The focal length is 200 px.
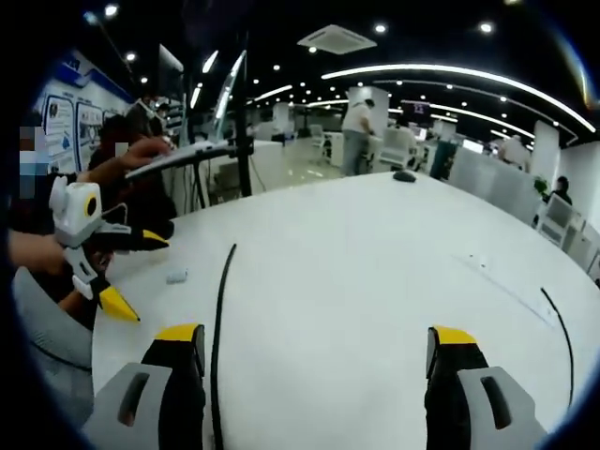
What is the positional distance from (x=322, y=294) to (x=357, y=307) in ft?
0.147

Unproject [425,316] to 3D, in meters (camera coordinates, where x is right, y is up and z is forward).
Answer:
(0.139, -0.101, 0.191)

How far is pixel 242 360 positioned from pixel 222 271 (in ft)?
0.454

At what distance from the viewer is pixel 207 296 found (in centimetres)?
21.5

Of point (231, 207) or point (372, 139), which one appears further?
point (372, 139)

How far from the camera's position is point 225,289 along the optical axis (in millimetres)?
229

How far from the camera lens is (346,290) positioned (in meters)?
0.235

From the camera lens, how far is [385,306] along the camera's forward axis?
0.211 m

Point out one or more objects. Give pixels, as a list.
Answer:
- thin black lead [566,335]
- cable [218,309]

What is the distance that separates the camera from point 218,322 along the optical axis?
0.604 feet

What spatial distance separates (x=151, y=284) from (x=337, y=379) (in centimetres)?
27.6

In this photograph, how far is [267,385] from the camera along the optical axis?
0.131m

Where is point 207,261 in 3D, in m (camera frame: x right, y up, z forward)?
(-0.156, -0.045, 0.275)

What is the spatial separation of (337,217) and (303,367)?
308mm

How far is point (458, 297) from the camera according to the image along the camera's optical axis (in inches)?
8.13

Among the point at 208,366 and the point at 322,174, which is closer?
the point at 208,366

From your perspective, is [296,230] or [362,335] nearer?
[362,335]

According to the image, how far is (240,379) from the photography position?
0.133 m
